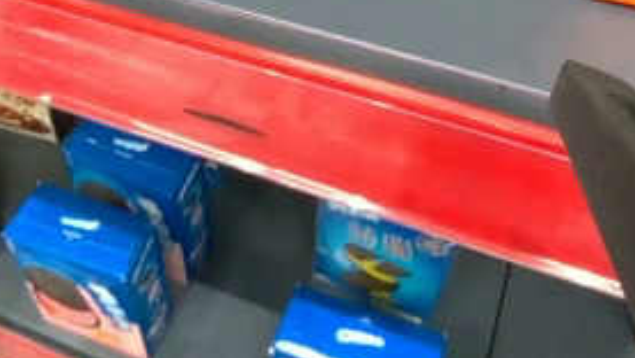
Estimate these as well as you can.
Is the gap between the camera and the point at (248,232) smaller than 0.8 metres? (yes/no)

yes

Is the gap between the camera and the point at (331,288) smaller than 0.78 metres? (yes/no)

yes

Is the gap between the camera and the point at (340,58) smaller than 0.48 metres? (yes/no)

yes

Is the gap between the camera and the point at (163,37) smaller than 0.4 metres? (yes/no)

yes

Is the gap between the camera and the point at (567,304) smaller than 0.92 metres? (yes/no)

yes

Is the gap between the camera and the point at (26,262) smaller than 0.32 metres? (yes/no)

no

